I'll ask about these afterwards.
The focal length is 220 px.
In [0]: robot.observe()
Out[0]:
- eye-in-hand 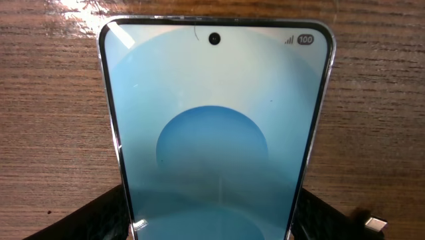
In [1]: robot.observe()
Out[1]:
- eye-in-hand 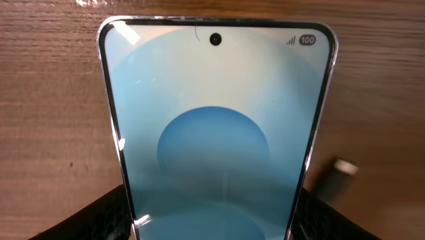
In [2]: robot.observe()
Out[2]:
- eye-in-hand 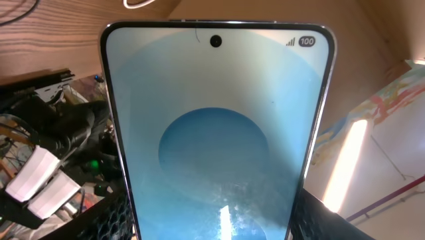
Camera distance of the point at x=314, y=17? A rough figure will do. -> Estimated at 0.76 meters.
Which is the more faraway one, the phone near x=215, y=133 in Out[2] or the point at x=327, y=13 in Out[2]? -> The point at x=327, y=13 in Out[2], by depth.
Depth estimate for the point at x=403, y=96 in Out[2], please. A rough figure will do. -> It's roughly 2.82 meters from the lens.
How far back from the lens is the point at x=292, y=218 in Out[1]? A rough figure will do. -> 0.09 meters or so.
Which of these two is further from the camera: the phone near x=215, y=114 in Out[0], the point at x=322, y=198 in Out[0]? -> I think the point at x=322, y=198 in Out[0].
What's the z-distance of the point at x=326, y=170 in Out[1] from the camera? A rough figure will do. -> Maybe 0.12 meters.
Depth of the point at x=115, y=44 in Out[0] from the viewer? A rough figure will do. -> The depth is 0.06 meters.
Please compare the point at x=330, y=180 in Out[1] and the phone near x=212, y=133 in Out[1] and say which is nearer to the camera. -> I'd say the phone near x=212, y=133 in Out[1].
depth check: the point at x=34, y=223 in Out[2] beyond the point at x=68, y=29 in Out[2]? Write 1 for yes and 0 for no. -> 1
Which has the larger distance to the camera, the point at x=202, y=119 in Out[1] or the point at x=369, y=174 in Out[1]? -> The point at x=369, y=174 in Out[1] is the more distant one.
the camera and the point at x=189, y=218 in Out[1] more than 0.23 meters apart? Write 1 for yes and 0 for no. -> 0
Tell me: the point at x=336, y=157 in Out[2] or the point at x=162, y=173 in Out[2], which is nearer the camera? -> I'd say the point at x=162, y=173 in Out[2].
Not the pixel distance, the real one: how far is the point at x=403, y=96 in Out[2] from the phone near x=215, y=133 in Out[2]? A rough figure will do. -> Roughly 3.73 meters.
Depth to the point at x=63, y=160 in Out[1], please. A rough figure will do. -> Its depth is about 0.11 meters.
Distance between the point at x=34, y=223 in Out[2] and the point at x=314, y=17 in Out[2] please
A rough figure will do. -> About 1.02 meters.
